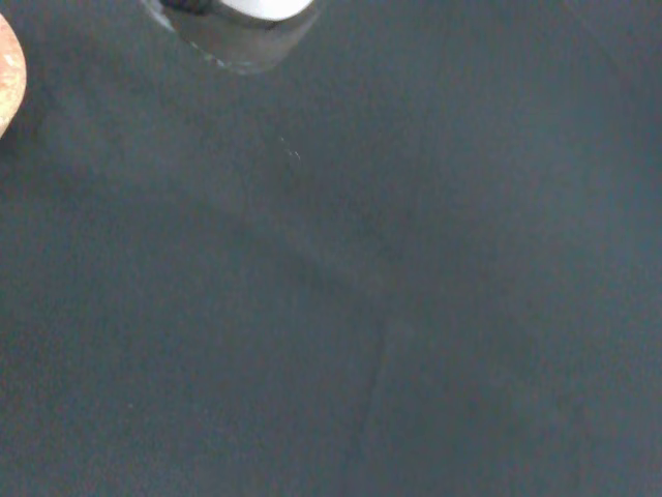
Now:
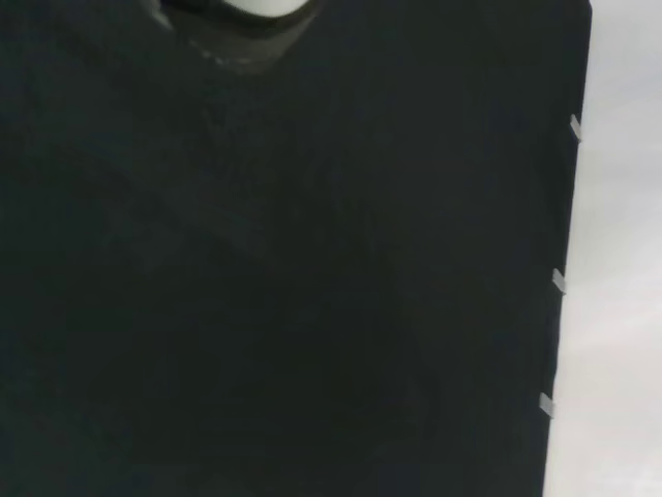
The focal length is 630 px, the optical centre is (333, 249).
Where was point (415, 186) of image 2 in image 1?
[519, 192]
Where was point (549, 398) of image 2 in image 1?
out of view
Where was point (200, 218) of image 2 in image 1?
[288, 244]
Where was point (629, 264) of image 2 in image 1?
out of view
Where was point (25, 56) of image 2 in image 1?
[102, 107]
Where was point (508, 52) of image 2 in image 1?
[605, 43]
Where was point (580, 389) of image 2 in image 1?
out of view
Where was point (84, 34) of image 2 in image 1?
[156, 81]
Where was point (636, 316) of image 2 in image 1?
out of view
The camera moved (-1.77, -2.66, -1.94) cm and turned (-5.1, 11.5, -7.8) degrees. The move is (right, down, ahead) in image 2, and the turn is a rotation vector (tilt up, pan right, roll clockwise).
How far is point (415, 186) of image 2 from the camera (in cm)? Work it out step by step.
Same point in image 1: (519, 192)
Lens distortion: small
Without the rotation = (519, 192) rotated by (5.1, -11.5, 7.8) degrees = (399, 155)
Disparity in y = 155 - 186 = -31 px
Pixels from centre = 155 - 249 = -94 px
Depth = (focal length * move down - pixels from centre * move ahead) / disparity = (630 * (-2.66) - (-94) * (-1.94)) / (-31) = (-1675.8 - 182.36) / (-31) = -1858.16 / (-31) = 59.9 cm
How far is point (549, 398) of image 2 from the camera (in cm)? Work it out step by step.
Same point in image 1: out of view, so can't triangulate
Depth ≈ 81.9 cm
